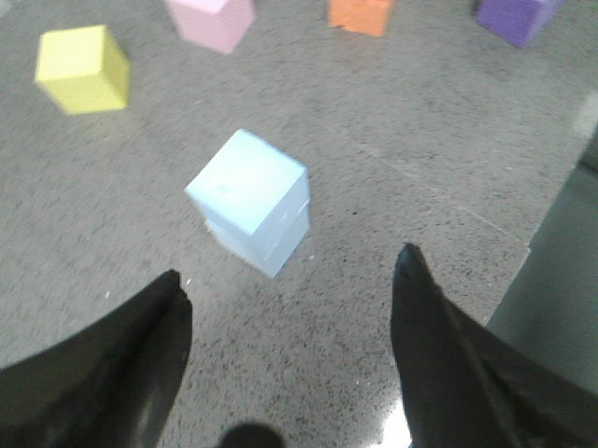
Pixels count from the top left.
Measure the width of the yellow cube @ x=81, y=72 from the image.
Around 9 centimeters.
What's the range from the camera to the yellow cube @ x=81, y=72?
Around 44 centimeters.
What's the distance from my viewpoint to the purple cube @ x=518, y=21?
Around 47 centimeters.
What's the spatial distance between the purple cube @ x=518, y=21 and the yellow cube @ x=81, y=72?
Around 43 centimeters.
